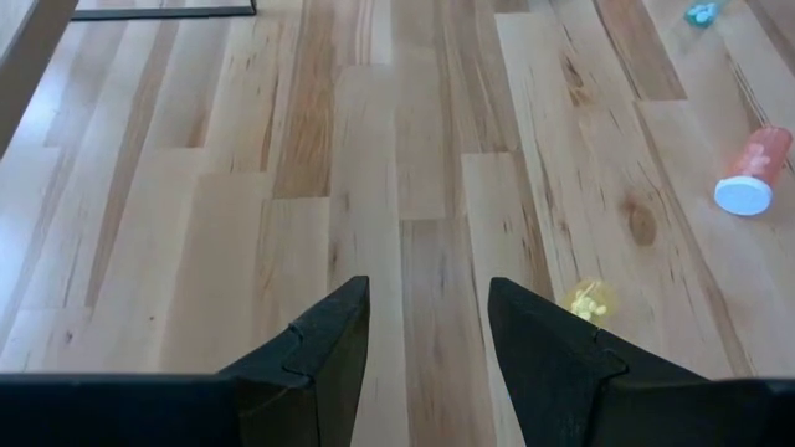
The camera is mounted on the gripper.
In this image, is the white cap at x=743, y=193 less than 12 centimeters from the tips of the fingers? Return a boolean.
Answer: false
